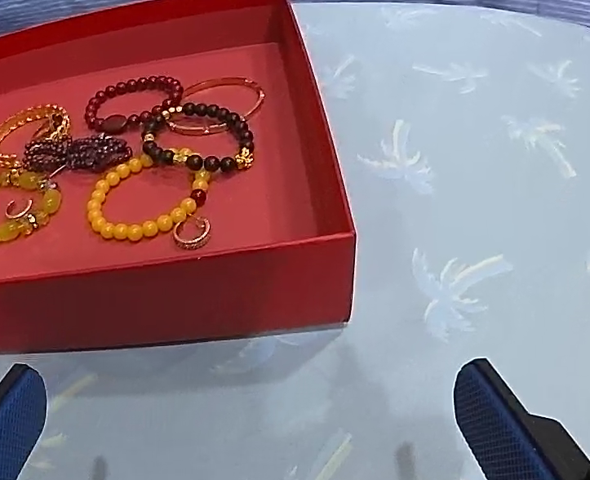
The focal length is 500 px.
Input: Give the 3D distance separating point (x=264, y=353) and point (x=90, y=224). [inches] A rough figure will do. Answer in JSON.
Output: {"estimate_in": 4}
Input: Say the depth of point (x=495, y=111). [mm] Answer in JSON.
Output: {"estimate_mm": 277}
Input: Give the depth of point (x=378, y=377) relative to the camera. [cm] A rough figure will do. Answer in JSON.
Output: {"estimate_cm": 18}
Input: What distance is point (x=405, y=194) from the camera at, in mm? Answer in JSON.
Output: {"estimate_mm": 237}
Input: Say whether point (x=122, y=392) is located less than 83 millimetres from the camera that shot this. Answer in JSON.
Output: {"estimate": false}
